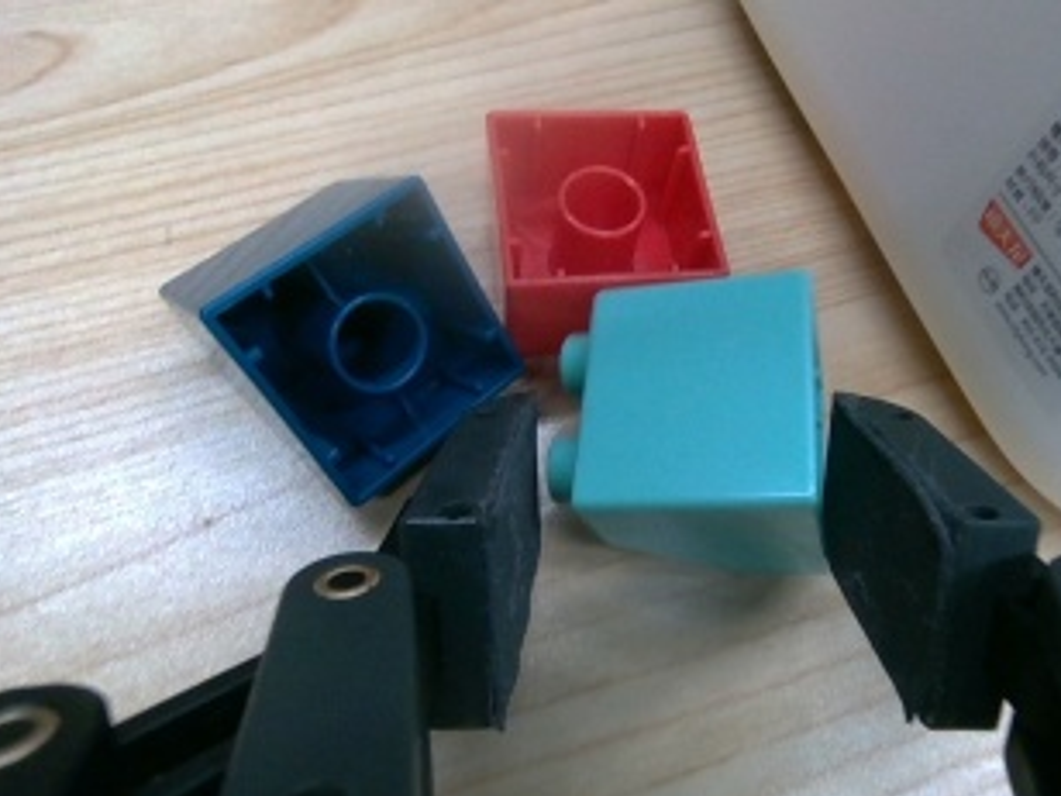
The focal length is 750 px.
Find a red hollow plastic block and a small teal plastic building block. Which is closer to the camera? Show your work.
Red hollow plastic block: pixel (604, 215), depth ≈ 11.4 cm
Small teal plastic building block: pixel (704, 422), depth ≈ 8.1 cm
Depths: 8.1 < 11.4
Closer: small teal plastic building block
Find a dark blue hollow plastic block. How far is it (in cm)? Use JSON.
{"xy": [353, 325], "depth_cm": 9.7}
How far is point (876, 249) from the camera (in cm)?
14.1
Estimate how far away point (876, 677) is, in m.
0.108
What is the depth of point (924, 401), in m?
0.129
